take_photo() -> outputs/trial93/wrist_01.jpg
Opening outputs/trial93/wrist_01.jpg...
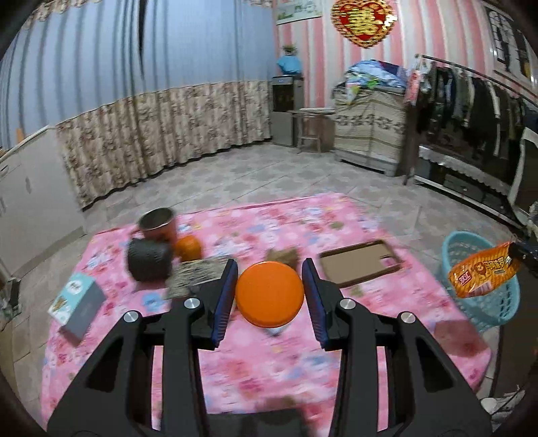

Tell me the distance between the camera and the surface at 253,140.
292.2cm.
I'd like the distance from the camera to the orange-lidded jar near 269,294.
10.5cm.
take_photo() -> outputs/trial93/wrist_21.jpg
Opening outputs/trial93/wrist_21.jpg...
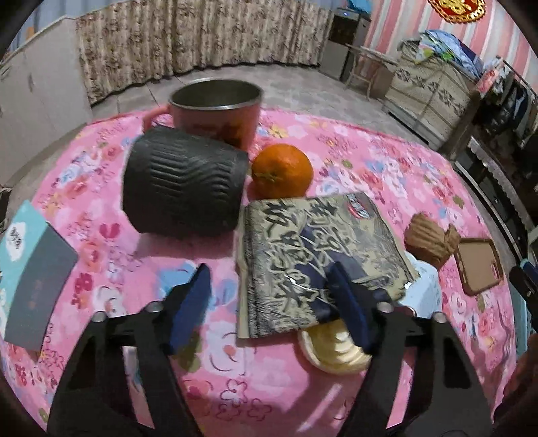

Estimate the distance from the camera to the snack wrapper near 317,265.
11.9cm.
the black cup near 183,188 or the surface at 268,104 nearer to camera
The black cup near 183,188.
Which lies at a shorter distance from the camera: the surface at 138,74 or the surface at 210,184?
The surface at 210,184.
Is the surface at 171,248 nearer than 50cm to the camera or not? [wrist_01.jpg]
Yes.
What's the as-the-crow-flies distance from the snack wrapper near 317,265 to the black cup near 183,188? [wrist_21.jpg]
8.8cm.
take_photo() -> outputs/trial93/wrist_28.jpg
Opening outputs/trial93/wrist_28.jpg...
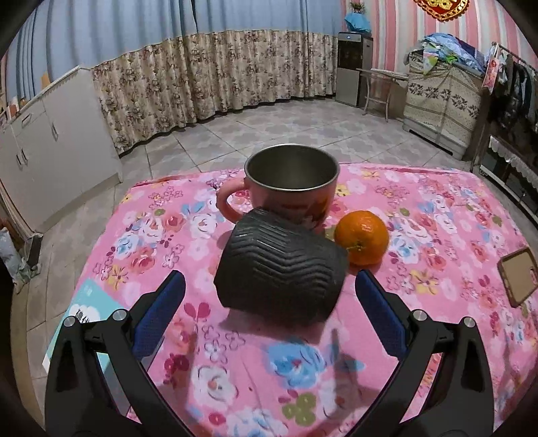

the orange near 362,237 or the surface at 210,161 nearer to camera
The orange near 362,237.
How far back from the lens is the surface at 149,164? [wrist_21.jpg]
9.9cm.
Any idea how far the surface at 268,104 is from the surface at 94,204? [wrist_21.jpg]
140.8cm.
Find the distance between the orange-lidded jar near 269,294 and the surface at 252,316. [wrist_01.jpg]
1.5cm.
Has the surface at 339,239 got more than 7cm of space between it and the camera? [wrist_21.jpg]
Yes.
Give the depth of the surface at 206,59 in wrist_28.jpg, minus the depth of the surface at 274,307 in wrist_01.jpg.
141.2cm.
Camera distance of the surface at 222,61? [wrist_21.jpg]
175.4cm.
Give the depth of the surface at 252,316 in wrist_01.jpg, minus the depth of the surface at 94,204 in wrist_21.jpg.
-4.5cm.
